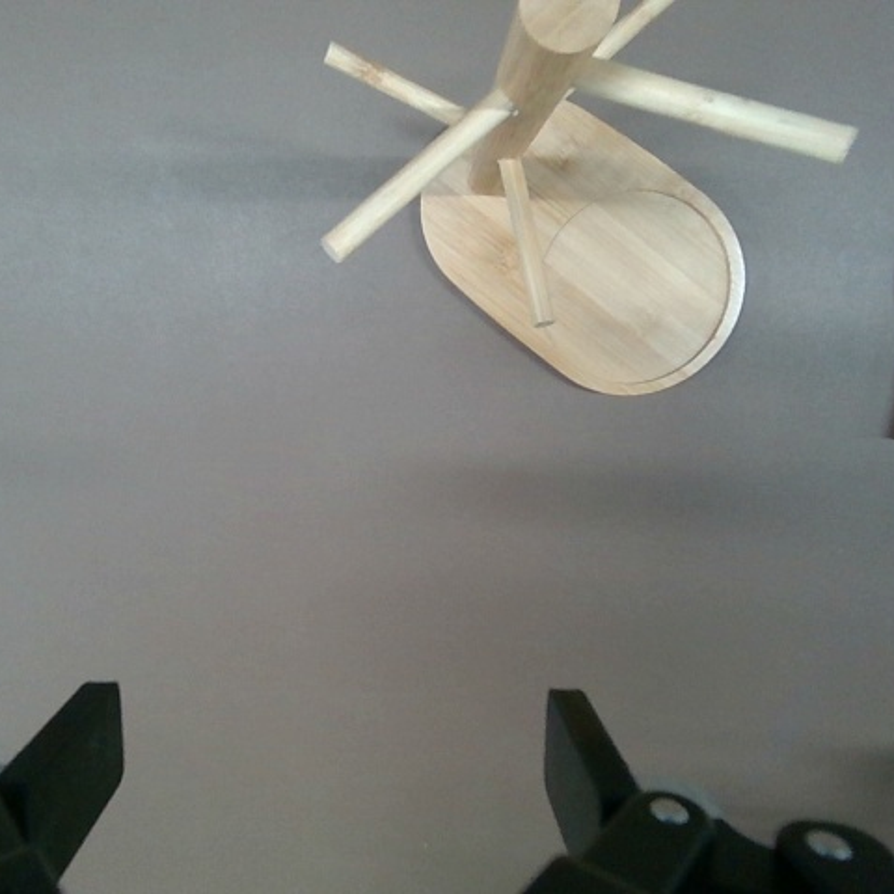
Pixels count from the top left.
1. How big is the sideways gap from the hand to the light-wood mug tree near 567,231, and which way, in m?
0.127 meters to the right.
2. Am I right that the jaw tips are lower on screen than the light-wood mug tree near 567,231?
Yes.
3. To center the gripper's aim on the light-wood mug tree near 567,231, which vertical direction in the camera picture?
Go up.
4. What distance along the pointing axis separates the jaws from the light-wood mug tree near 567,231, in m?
Approx. 0.305 meters.
